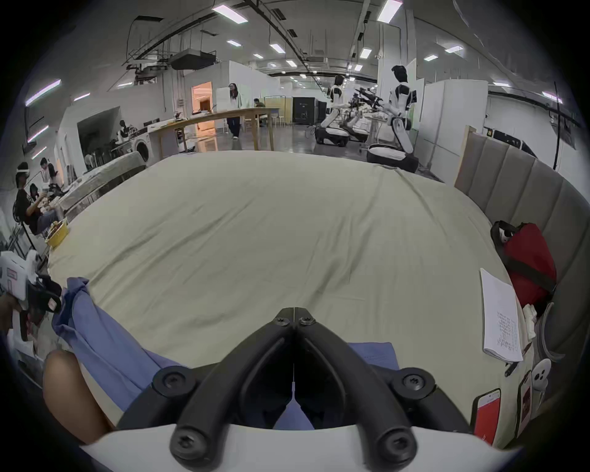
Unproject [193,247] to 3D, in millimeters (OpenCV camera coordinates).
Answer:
(-201, 24, 308)

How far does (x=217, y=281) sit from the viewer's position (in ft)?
0.833

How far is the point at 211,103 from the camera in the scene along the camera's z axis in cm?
520.9

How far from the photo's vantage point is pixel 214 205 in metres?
0.437

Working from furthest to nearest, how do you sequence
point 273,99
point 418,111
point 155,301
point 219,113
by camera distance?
point 273,99 > point 418,111 > point 219,113 > point 155,301

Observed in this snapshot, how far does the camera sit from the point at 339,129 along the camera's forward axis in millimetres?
3136

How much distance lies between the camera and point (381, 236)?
34.8 cm

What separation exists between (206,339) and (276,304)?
10.7 cm

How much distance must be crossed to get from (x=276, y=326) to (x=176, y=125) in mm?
2535

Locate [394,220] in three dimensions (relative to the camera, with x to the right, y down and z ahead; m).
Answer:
(0.256, -0.041, 0.401)

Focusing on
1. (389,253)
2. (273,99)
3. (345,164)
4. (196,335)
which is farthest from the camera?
(273,99)

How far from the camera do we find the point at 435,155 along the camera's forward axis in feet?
7.018

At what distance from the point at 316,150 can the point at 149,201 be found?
309.0 cm

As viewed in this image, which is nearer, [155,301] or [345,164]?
[155,301]

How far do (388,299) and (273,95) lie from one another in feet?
27.091

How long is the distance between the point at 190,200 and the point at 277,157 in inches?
20.28

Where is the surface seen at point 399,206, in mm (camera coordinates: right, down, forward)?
(314, -90, 461)

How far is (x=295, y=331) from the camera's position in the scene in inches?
3.21

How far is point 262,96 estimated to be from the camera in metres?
5.706

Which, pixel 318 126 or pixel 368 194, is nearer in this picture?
pixel 368 194

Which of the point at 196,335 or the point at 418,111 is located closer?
the point at 196,335

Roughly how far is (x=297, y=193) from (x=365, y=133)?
15.014ft

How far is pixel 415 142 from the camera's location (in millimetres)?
2766
